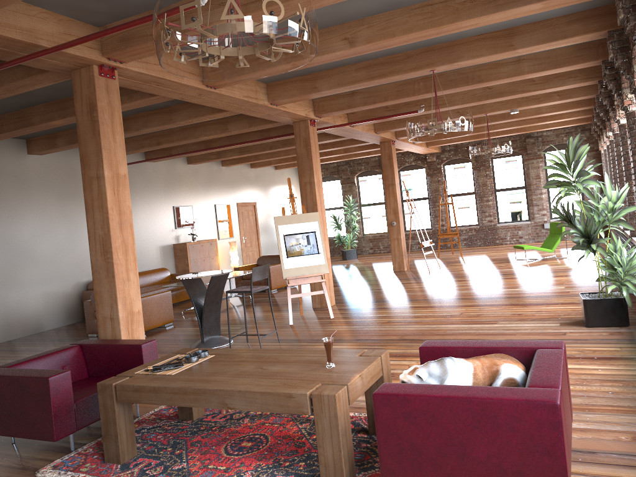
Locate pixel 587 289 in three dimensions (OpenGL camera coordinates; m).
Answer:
(4.01, -1.13, -8.18)

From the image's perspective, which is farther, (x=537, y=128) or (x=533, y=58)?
(x=537, y=128)

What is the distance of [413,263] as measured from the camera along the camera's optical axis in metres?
14.5

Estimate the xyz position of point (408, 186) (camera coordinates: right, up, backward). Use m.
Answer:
(2.97, 0.86, -17.94)

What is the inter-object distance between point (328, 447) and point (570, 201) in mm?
14929

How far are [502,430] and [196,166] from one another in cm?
1238

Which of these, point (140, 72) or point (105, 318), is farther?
point (140, 72)

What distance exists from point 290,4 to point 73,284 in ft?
30.6

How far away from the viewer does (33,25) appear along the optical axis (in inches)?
170

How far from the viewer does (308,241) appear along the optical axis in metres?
8.22

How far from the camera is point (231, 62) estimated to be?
10.2ft

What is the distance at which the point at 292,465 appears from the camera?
3.31 meters

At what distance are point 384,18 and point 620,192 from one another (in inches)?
120

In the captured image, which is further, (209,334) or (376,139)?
(376,139)

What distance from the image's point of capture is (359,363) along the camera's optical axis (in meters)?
3.47

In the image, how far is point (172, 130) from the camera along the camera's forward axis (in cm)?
1015

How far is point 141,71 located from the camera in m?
5.38

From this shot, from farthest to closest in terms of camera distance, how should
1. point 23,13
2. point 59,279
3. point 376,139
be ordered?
1. point 376,139
2. point 59,279
3. point 23,13

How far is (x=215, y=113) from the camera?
26.1 ft

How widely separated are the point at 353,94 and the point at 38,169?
582 centimetres

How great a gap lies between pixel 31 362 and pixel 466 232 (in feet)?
47.2

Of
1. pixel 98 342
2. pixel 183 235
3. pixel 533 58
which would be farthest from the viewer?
pixel 183 235

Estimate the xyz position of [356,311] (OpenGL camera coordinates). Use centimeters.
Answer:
(58, -150, -836)
